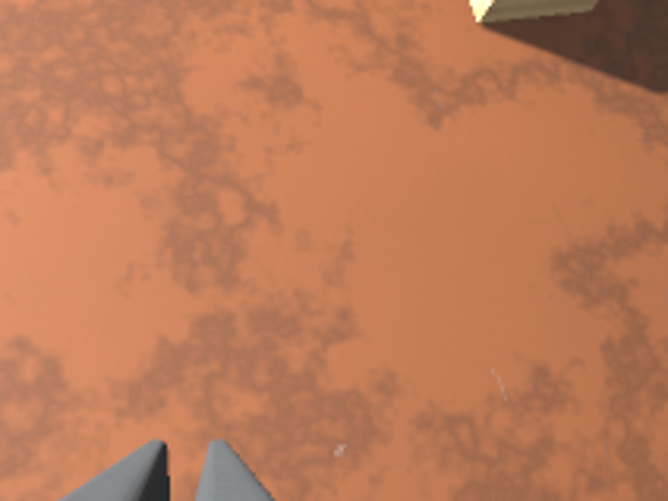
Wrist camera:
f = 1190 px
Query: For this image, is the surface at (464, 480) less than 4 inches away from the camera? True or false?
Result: false
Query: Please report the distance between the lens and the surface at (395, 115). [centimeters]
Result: It's about 23.2 centimeters away.
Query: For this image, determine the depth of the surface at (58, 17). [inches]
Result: The depth is 8.7 inches.
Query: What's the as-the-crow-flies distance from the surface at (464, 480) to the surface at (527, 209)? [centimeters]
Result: The distance is about 5.6 centimeters.
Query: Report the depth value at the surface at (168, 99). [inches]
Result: Approximately 8.7 inches.
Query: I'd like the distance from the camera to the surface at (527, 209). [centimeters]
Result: Its depth is about 23.2 centimeters.
